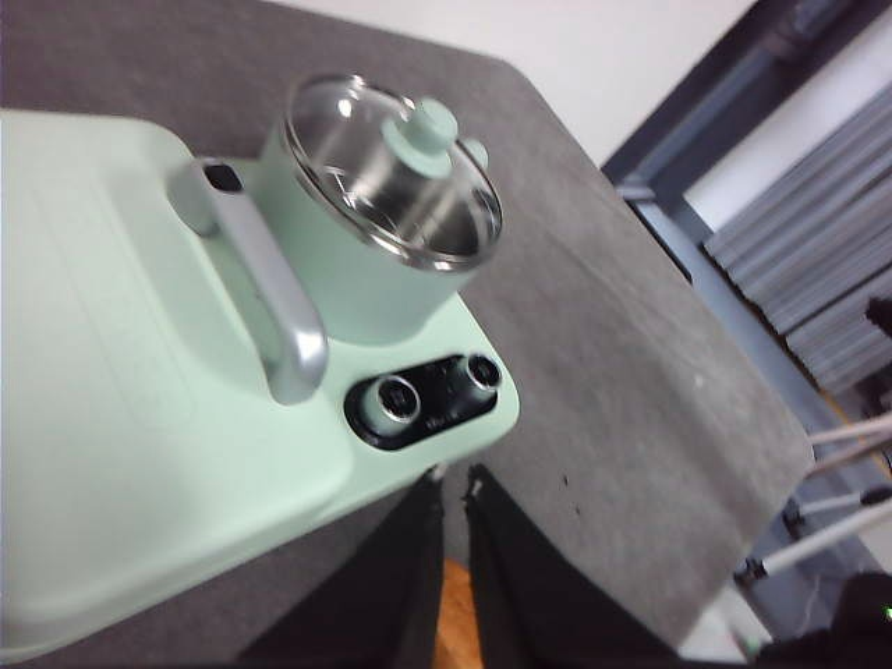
> The lid: how far above or below the gripper axis, as the wrist camera sees it?
The lid is 38 millimeters up.
> Is the mint-green griddle beyond where the jaws end up after a 90 millimeters advance along their pointing direction? True or false?
True.
> how far left or right do the fingers have to go to be in line with the mint-green griddle
Estimate: 125 millimeters left.
> Determine if the end effector, advanced 600 millimeters along its pointing direction, would still be short of the lid. True or false?
False.
> Estimate how far the lid sits to the left or right of the gripper tips.
47 millimeters left, approximately.
> Along the approach vector, what's the offset from the TCP to the knob seen at (392, 404)?
230 millimeters.
> how much to nudge the hand left or right for the knob seen at (392, 404)
Should be 39 millimeters left.
